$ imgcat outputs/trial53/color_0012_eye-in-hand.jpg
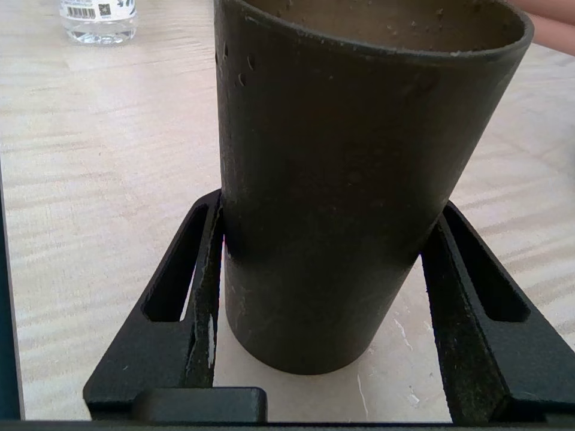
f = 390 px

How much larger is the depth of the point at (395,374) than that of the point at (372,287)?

Roughly 2.6 cm farther from the camera.

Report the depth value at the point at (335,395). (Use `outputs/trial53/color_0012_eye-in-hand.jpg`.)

Roughly 12.7 cm from the viewpoint.

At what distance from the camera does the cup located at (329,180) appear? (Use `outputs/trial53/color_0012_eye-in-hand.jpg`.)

About 7.8 cm from the camera.

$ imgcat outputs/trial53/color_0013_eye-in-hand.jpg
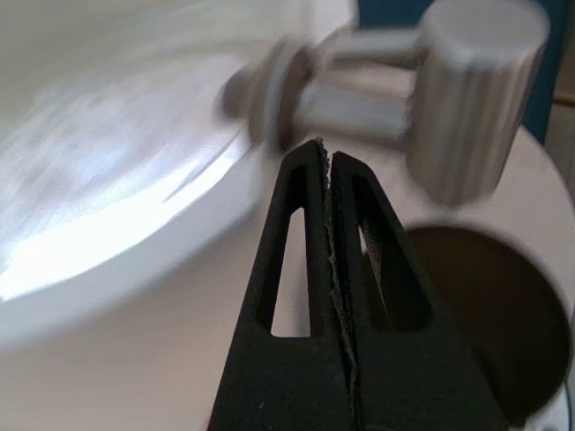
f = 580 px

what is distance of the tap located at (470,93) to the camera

11.9 cm from the camera.

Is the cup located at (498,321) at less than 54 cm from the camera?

Yes

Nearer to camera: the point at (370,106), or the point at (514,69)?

I'd say the point at (514,69).

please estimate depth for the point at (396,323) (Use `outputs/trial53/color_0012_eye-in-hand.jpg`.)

Roughly 14.8 cm from the viewpoint.

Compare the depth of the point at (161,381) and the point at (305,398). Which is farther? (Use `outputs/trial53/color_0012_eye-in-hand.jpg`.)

The point at (305,398) is deeper.

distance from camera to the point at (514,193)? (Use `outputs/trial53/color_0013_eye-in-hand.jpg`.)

About 40.5 cm.

